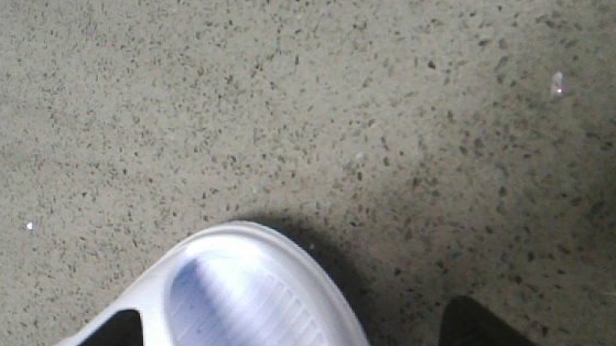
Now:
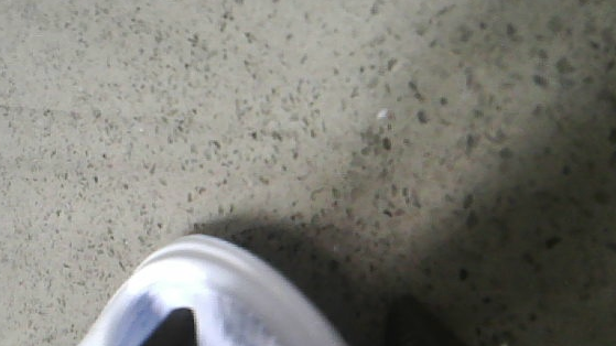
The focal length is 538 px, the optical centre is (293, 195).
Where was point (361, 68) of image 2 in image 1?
[350, 122]
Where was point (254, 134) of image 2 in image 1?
[264, 155]
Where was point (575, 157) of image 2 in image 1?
[477, 201]
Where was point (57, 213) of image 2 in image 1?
[83, 194]
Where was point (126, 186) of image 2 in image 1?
[150, 180]
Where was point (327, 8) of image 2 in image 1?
[333, 76]
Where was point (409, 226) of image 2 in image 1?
[366, 235]
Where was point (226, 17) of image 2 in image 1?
[257, 67]
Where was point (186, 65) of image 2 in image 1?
[219, 96]
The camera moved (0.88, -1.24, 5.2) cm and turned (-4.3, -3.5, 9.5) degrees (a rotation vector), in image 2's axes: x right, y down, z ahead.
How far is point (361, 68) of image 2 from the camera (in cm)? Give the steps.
Same point in image 1: (350, 122)
Lens distortion: small
Corrected for the turn = (350, 122) rotated by (4.3, 3.5, -9.5) degrees = (368, 68)
Parallax in x = 368 - 361 = 7 px, too small to triangulate
Estimated depth ≈ 13.2 cm
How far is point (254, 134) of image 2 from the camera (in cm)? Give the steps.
Same point in image 1: (264, 155)
Lens distortion: small
Corrected for the turn = (264, 155) rotated by (4.3, 3.5, -9.5) degrees = (287, 117)
Parallax in x = 287 - 254 = 33 px
Pixels from centre = 287 - 293 = -6 px
Depth = (focal length · move right - pixels from centre · move ahead) / parallax = (538 · 0.88 - (-6) · 5.2) / 33 = (473.44 - (-31.2)) / 33 = 504.64 / 33 = 15.3 cm
